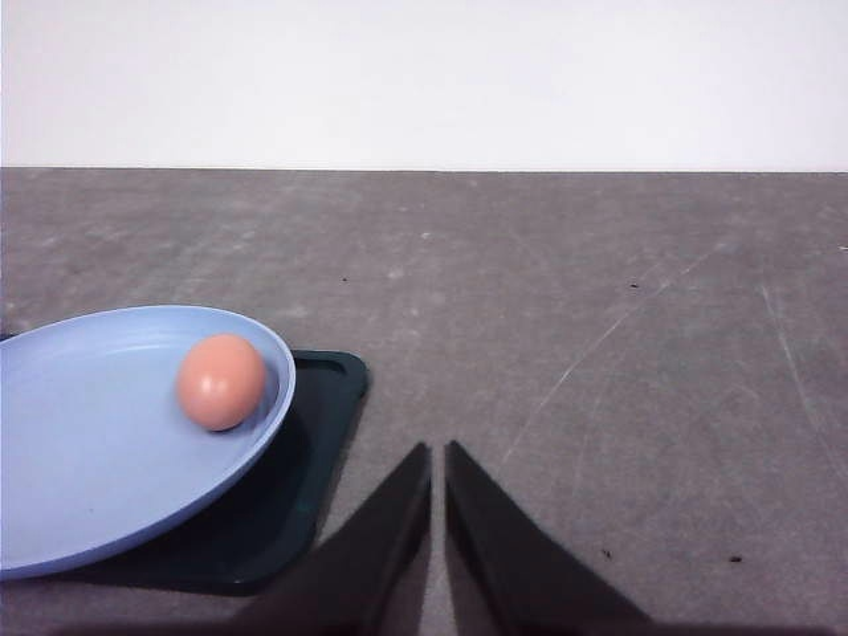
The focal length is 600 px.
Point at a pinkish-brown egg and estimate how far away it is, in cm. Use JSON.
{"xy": [220, 382], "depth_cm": 29.3}
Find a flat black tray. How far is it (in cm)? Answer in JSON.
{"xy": [285, 504], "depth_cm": 27.6}
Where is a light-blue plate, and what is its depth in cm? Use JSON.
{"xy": [93, 437], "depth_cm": 31.1}
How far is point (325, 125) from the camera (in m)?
0.691
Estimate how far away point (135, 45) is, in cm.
66.4
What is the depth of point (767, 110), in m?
0.646
